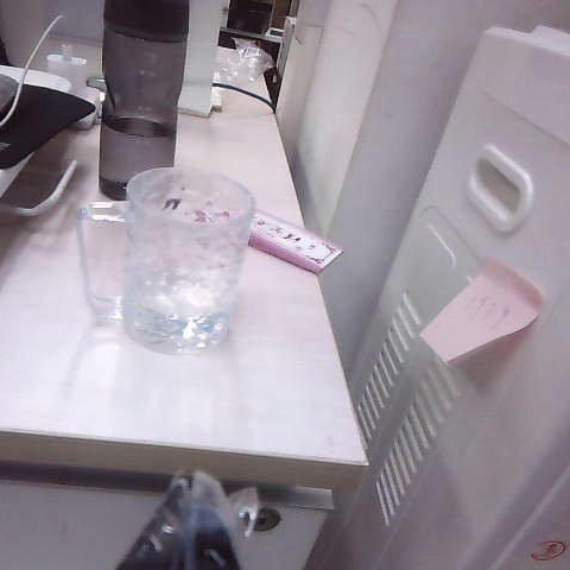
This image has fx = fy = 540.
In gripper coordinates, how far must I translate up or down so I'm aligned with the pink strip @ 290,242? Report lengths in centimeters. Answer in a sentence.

In the end effector's frame, the vertical correction needed to align with the pink strip @ 290,242 is 12.1 cm down.

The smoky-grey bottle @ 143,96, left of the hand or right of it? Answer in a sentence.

With the gripper as reference, the smoky-grey bottle @ 143,96 sits to the left.

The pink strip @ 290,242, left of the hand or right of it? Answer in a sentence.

With the gripper as reference, the pink strip @ 290,242 sits to the right.

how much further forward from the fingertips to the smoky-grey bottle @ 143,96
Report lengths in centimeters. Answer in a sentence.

In the pointing direction, the distance still to close between the jaws and the smoky-grey bottle @ 143,96 is 42.2 cm.

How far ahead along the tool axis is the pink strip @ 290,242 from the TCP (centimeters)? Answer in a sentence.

The approach depth from the fingertips to the pink strip @ 290,242 is about 37.8 cm.

